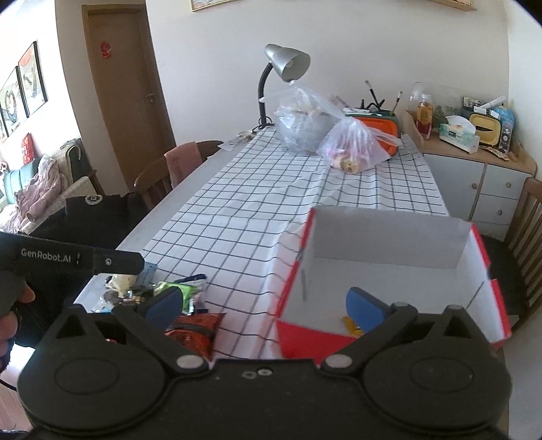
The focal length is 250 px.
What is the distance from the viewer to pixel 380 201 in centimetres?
55.5

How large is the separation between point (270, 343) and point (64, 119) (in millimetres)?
2397

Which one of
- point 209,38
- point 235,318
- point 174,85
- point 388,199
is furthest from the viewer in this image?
point 174,85

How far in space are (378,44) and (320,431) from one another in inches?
48.37

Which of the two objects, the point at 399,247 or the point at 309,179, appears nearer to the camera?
the point at 399,247

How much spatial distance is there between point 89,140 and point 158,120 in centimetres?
100.3

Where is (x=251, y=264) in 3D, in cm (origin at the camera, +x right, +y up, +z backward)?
(-2.9, -6.3, -45.9)

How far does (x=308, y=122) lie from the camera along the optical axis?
2.487 feet

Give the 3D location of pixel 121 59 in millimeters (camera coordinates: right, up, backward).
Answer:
(-1449, 1712, -1767)

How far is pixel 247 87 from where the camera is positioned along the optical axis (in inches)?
42.94

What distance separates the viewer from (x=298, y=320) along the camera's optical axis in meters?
0.348

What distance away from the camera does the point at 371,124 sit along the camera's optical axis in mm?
662

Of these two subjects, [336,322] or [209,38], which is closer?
[336,322]

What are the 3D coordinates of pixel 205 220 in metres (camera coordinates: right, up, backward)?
(-0.147, 0.024, -0.594)

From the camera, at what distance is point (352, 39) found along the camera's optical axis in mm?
815

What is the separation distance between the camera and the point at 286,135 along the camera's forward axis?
2.708 feet

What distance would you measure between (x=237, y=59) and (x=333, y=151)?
29.24 inches

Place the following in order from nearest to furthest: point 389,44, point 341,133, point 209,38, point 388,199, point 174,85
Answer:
1. point 388,199
2. point 341,133
3. point 389,44
4. point 209,38
5. point 174,85

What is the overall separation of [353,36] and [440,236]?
0.976 m

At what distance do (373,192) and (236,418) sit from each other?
63.1cm

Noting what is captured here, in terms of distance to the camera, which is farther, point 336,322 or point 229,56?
point 229,56

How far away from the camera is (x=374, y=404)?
0.040 metres

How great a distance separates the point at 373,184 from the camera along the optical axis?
0.619 meters
